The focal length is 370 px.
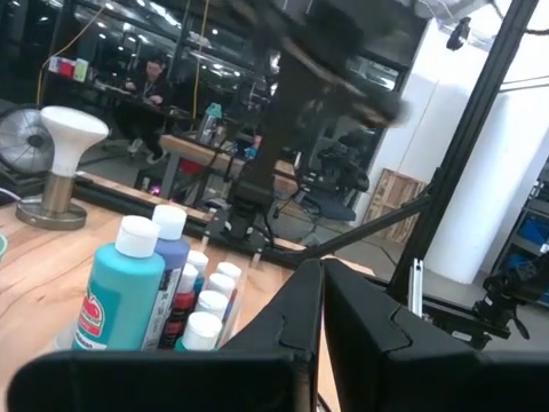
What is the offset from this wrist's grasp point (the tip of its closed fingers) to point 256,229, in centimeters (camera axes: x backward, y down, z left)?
(-66.4, 2.9, 5.1)

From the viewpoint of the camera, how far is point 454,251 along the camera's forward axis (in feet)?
11.525

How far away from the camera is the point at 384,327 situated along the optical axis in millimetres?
64

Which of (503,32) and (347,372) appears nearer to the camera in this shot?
(347,372)

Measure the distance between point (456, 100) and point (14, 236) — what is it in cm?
443.6

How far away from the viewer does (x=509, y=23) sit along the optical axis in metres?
0.661

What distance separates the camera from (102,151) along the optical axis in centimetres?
373.5

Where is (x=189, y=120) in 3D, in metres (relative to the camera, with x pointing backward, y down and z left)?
(-3.688, -0.836, 0.832)

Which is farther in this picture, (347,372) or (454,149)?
(454,149)

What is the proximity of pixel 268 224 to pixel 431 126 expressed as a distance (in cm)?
394.1

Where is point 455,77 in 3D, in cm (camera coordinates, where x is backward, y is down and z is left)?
(-397.9, -142.1, -200.3)

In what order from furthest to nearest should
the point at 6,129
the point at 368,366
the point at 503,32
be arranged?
the point at 6,129 → the point at 503,32 → the point at 368,366

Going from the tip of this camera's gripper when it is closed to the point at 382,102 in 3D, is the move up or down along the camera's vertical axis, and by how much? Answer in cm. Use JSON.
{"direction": "up", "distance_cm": 10.9}

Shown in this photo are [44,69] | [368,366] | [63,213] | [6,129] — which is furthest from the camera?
[44,69]

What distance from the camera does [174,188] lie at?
2280 mm

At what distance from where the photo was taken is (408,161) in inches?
167.74

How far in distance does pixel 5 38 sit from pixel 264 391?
4.713 metres

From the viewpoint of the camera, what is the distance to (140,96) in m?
3.679

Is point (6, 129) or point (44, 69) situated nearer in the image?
point (6, 129)

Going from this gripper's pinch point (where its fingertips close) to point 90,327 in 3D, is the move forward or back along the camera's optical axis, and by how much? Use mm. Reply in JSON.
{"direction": "forward", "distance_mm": 164}

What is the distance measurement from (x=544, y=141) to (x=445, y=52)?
1.415 meters

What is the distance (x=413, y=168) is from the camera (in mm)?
4268

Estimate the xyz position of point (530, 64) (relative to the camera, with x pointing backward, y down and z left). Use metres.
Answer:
(-3.204, -1.275, -2.307)

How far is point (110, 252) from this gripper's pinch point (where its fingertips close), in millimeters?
209

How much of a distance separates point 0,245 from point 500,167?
388.4 centimetres

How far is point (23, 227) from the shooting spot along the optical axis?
55.8 cm

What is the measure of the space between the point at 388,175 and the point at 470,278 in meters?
1.462
